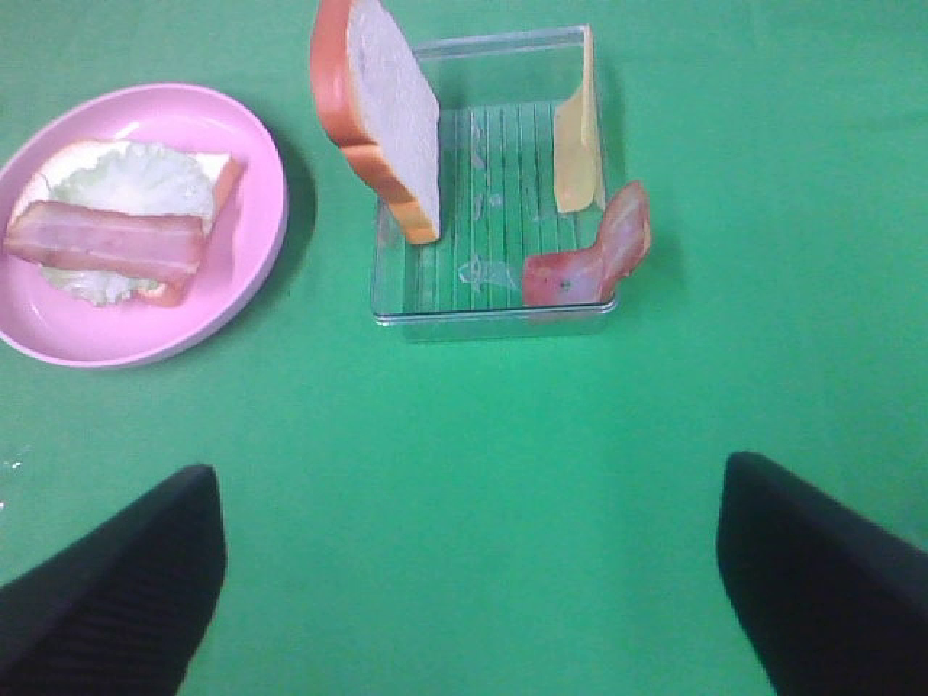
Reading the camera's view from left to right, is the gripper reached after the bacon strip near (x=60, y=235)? yes
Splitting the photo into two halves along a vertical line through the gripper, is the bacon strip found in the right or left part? left
